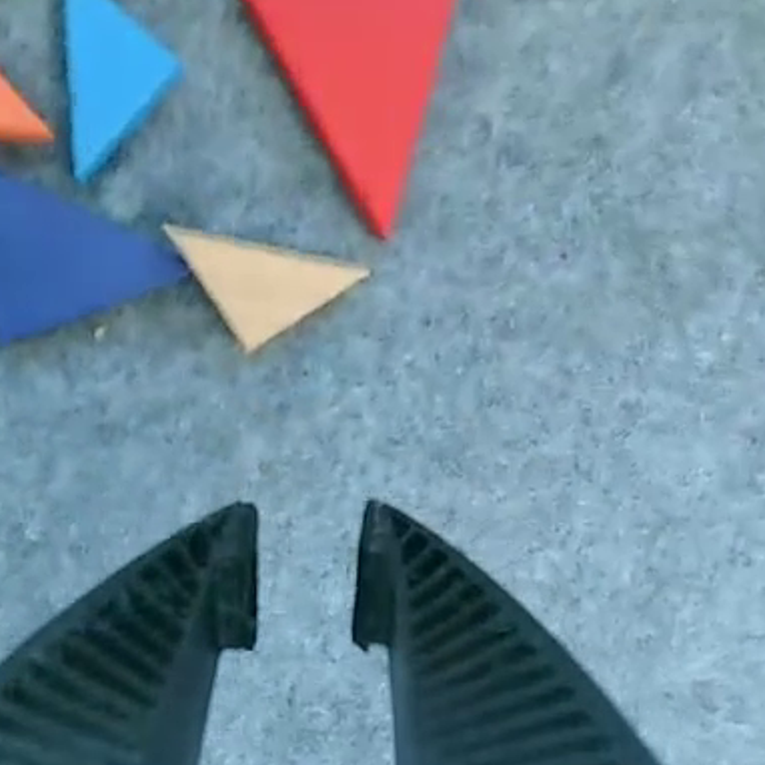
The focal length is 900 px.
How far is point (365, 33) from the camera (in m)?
0.205
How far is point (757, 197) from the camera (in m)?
0.226
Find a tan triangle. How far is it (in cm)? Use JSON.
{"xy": [259, 283], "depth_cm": 20.1}
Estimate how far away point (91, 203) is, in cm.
20.9
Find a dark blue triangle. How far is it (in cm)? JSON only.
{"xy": [31, 247], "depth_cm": 20.0}
